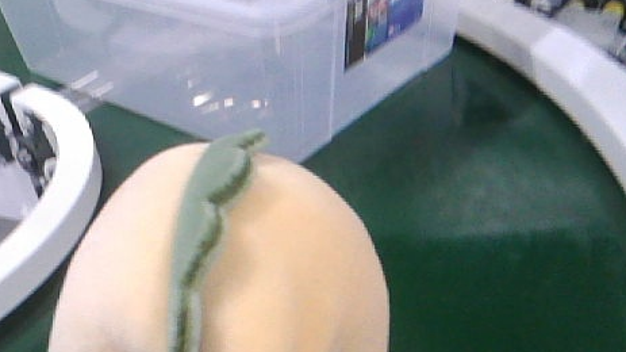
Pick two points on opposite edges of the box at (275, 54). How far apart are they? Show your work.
Real size: about 56.8 cm
Opposite edges: (23, 54), (445, 54)
Apparent size = 445 - 23 = 422 px
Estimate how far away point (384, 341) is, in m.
0.134
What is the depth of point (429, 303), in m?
0.516
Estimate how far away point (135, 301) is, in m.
0.108
